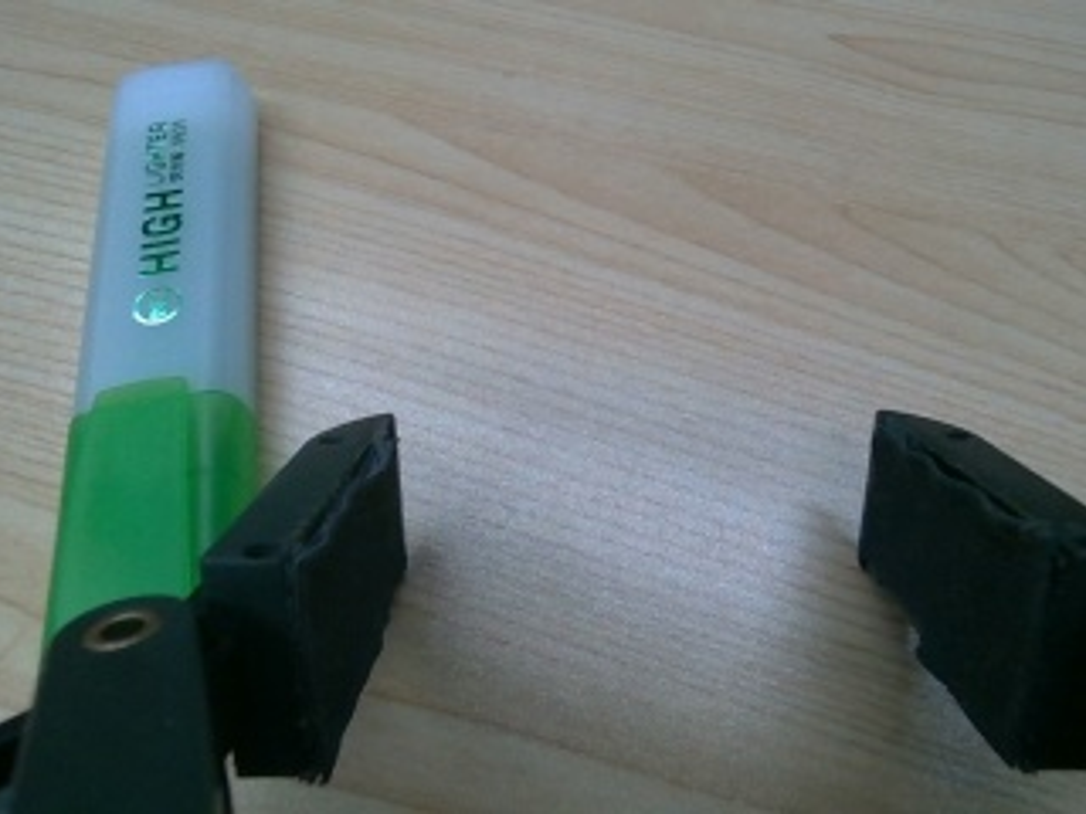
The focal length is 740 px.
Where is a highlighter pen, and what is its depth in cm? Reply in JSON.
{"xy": [157, 486], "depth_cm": 9.8}
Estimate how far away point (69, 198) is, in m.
0.145
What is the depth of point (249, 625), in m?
0.063
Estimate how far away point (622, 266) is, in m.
0.137
